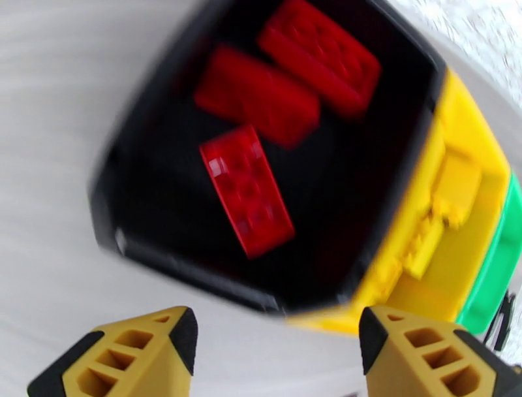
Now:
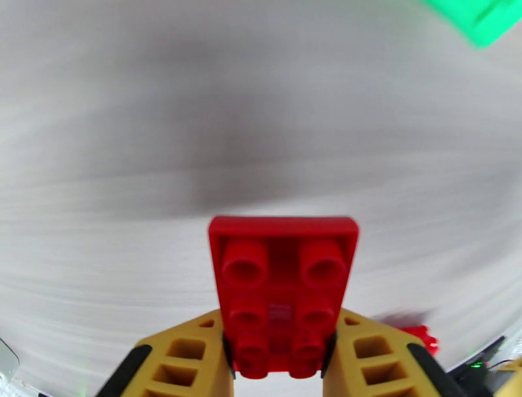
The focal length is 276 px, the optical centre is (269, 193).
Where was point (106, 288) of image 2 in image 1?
out of view
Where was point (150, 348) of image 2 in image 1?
on the gripper
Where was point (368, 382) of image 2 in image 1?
on the gripper
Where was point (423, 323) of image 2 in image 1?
out of view
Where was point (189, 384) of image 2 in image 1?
on the gripper
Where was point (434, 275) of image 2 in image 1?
out of view
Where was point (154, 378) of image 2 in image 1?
on the gripper
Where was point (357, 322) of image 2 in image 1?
on the gripper
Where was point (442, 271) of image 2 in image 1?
out of view
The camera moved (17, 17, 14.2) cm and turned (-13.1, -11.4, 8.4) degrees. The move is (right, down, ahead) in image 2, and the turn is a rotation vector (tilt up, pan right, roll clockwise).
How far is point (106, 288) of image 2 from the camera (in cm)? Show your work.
Match in image 1: out of view, so can't triangulate
Estimated depth ≈ 12.8 cm
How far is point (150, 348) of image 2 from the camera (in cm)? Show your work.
Match in image 1: it moves with the camera, so can't triangulate
Estimated depth ≈ 5.9 cm
